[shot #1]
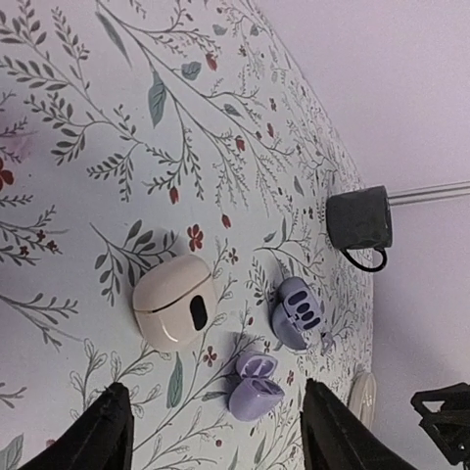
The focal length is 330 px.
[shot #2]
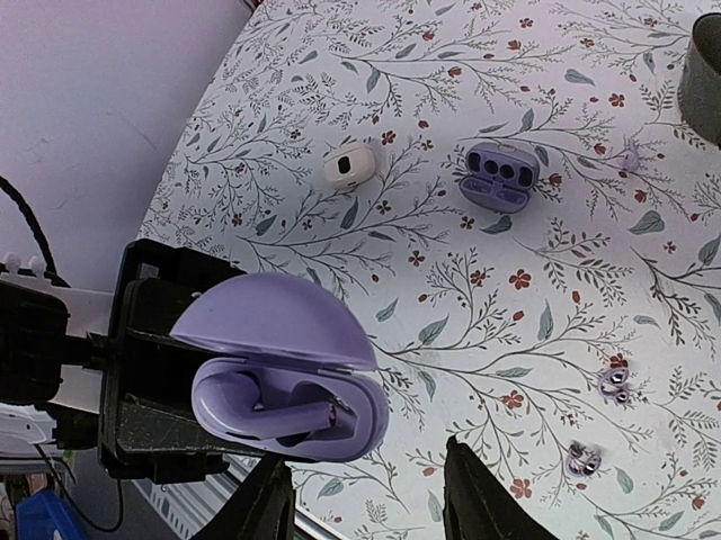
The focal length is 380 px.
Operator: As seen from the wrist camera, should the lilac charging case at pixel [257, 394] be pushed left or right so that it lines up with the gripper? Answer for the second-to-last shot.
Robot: left
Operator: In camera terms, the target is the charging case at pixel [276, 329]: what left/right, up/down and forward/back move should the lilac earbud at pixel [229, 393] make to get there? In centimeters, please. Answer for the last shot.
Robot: 1.3 centimeters to the right, 1.6 centimeters up and 0.6 centimeters back
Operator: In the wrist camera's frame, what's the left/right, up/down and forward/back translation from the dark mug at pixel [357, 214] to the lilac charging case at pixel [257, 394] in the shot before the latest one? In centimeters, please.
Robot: 16.7 centimeters to the left, 13.1 centimeters down and 22.6 centimeters back
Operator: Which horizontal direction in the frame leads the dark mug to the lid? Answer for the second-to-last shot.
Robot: left
